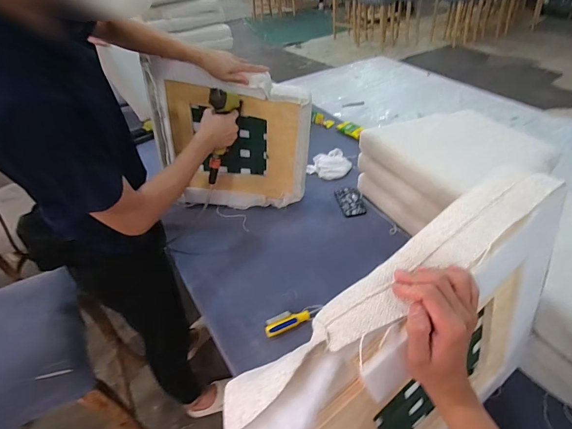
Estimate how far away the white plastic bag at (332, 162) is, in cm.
142.9
